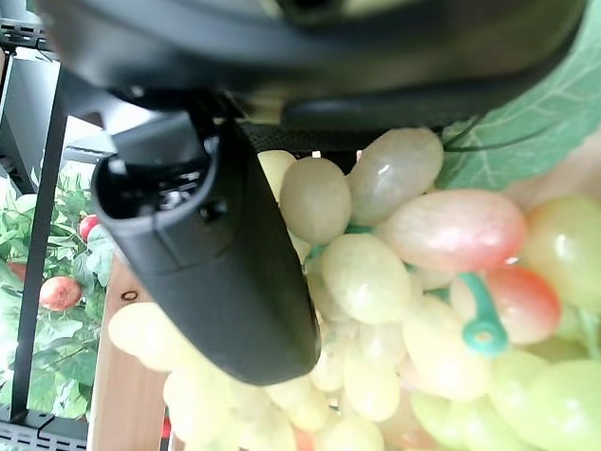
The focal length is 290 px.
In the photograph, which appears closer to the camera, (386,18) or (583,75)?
(386,18)

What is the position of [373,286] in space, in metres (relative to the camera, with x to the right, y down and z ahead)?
(0.021, 0.017, 0.081)

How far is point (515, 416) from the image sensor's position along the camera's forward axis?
0.088 metres

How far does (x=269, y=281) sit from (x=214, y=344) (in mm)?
24

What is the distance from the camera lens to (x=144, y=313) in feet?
0.299

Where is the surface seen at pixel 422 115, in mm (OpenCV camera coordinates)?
(27, -24, 64)

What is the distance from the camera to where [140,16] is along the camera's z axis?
0.038 metres

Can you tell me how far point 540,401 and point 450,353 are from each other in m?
0.027

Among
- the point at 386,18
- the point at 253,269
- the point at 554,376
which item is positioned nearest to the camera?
the point at 386,18

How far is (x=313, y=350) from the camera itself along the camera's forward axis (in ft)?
0.301

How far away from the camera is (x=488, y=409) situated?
9.3 centimetres

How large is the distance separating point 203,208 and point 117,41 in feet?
0.087

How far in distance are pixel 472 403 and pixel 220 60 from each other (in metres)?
0.120

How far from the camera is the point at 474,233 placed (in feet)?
0.260

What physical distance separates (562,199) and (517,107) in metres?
0.033

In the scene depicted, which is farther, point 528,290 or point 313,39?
point 528,290

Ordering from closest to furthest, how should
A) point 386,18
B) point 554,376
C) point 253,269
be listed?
point 386,18 → point 253,269 → point 554,376

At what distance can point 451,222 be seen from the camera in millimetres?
81

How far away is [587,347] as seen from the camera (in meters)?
0.084

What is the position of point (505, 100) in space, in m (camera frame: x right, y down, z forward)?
(0.044, -0.027, 0.062)

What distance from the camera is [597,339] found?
0.274 feet

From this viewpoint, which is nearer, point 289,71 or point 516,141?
point 289,71

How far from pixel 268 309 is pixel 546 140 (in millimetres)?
93
